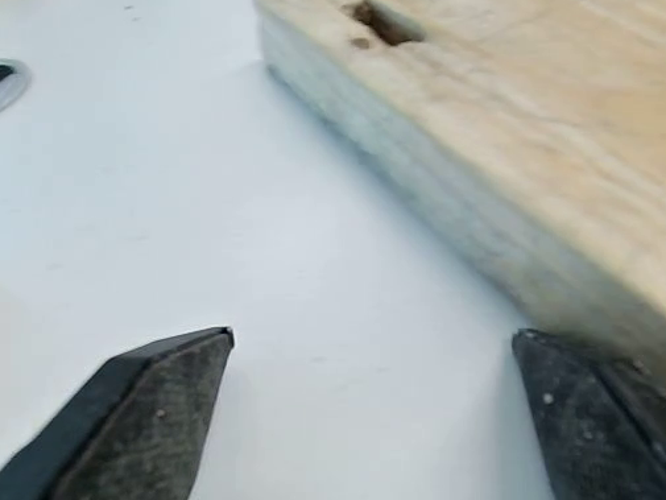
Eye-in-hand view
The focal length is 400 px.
If you measured straight from pixel (296, 108) to pixel (525, 341) with a ruler, what would you get?
A. 19cm
B. 28cm
C. 12cm
D. 43cm
C. 12cm
If you measured straight from pixel (503, 414) to pixel (642, 136) with a ruler, what would you get?
A. 12cm
B. 7cm
B. 7cm
If you measured straight from pixel (491, 176) to pixel (550, 409) with a ruler, what would you get?
A. 2cm
B. 3cm
C. 5cm
D. 1cm
C. 5cm
Determine whether pixel (550, 409) is located at a distance greater than 2.9cm from the camera.
A. No
B. Yes
B. Yes
Judging by depth only, is pixel (642, 136) nearer to the viewer than pixel (296, 108)?
A. No
B. Yes
B. Yes
Range to pixel (367, 462)?
A. 8cm
B. 14cm
C. 5cm
D. 25cm
A. 8cm
Looking at this photo, what's the depth of pixel (503, 414)?
A. 8cm
B. 5cm
C. 16cm
D. 2cm
A. 8cm
